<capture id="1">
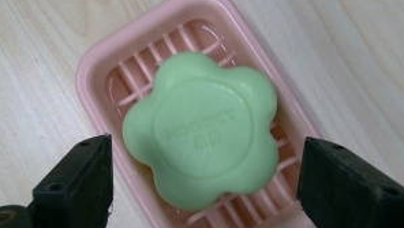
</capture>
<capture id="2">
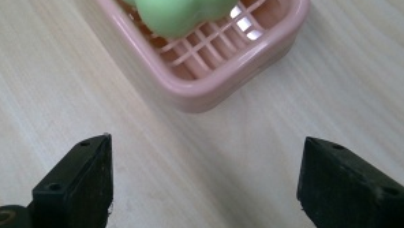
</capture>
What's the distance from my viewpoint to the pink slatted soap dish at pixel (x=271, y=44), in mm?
143
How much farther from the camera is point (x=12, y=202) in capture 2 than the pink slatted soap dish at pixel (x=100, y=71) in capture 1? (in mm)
24
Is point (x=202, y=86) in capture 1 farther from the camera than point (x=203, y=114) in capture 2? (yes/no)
no
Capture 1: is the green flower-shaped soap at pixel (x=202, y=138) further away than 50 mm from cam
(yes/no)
yes
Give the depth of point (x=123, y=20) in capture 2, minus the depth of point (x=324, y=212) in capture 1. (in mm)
56
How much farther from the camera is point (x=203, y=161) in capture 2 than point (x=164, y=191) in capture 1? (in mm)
48
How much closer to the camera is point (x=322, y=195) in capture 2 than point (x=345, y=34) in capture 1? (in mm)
83
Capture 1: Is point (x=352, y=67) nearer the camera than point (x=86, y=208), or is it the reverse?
point (x=86, y=208)
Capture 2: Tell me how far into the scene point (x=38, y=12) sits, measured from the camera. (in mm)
182
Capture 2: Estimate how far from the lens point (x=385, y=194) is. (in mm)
67
